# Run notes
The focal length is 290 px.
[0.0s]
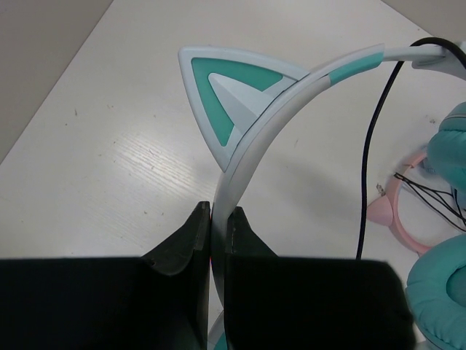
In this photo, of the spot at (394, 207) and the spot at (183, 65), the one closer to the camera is the spot at (183, 65).
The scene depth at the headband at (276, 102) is 116 mm.
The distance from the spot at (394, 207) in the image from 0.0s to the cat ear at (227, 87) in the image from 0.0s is 442 mm.
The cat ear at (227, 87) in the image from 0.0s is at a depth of 118 mm.
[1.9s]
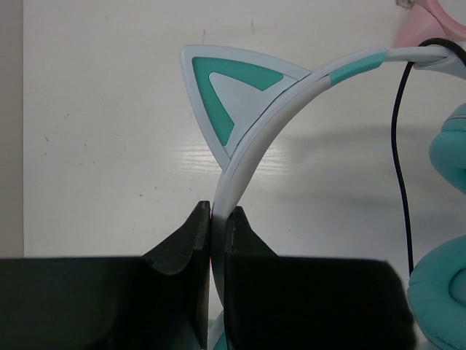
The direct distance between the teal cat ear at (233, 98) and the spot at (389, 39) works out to 289 mm.
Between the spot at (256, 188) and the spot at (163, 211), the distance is 133 mm.
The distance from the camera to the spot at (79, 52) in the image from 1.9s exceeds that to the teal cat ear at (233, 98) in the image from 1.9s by 301 mm.
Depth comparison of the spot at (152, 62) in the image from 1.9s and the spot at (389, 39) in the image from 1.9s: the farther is the spot at (152, 62) in the image from 1.9s.
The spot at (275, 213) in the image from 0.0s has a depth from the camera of 464 mm.
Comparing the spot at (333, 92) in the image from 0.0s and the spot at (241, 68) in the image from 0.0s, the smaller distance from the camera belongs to the spot at (241, 68) in the image from 0.0s.
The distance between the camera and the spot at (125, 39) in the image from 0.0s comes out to 445 mm.
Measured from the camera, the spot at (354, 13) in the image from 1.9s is 323 mm away.
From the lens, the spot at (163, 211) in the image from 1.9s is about 391 mm away.
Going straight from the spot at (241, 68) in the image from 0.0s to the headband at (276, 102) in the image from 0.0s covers 20 mm.
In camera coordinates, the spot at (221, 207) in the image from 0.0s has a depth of 123 mm.
